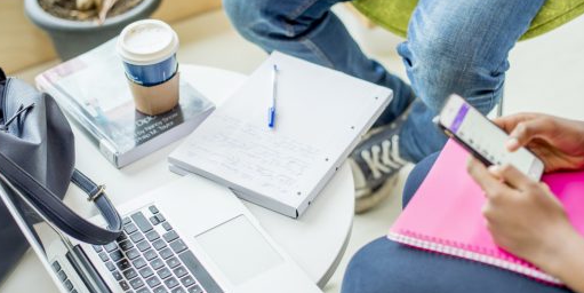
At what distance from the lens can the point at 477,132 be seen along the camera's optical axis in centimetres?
75

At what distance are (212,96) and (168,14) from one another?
2.70ft

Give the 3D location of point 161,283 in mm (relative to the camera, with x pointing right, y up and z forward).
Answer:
(-152, -160, 810)

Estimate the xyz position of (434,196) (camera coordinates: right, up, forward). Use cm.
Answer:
(17, -6, 82)

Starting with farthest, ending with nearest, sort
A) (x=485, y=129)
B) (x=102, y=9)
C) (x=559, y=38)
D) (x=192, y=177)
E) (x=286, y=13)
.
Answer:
(x=559, y=38)
(x=102, y=9)
(x=286, y=13)
(x=192, y=177)
(x=485, y=129)

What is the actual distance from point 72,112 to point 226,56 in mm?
813

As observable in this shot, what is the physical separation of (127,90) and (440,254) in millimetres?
542

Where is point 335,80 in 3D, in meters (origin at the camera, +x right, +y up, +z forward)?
(0.06, 0.10, 1.02)

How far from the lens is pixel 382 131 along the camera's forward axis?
4.40 ft

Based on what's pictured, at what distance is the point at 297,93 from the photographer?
1.01 meters

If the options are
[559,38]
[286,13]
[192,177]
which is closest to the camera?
[192,177]

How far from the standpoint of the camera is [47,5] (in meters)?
1.51

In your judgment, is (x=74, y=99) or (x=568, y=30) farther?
(x=568, y=30)

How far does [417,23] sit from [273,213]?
15.9 inches

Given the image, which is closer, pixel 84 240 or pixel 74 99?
pixel 84 240

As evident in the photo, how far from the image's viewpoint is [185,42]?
6.01 ft

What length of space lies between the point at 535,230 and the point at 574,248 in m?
0.04

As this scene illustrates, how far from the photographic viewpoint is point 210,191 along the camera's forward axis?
91 cm

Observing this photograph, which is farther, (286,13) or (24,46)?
(24,46)

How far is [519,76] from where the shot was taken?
5.60 ft

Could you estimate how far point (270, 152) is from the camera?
0.93 metres

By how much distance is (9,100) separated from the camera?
0.89 m

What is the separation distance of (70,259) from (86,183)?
0.11m
